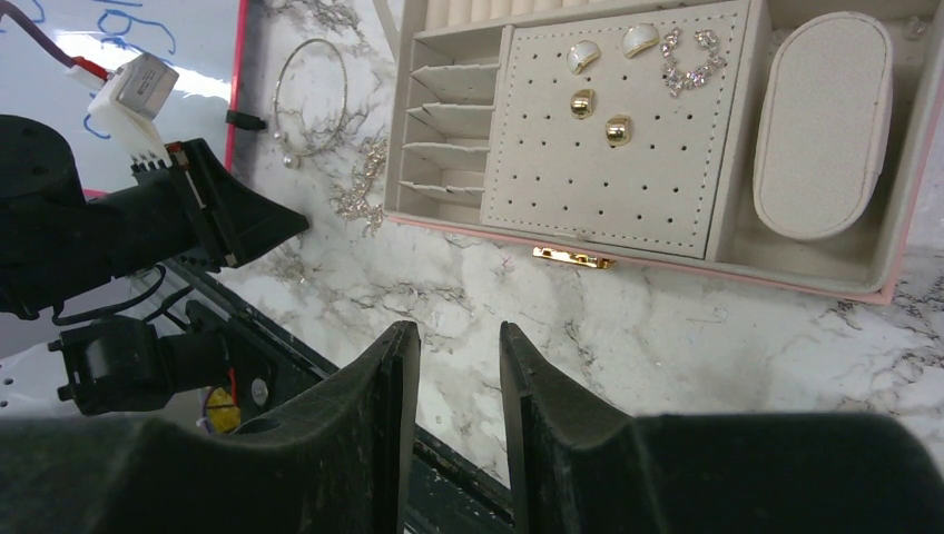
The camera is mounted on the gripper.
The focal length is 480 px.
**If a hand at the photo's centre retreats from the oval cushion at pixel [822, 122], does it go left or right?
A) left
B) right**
A

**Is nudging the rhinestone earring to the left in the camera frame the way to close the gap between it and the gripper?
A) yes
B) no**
A

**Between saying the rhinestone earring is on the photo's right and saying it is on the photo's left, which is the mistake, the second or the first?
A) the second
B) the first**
A

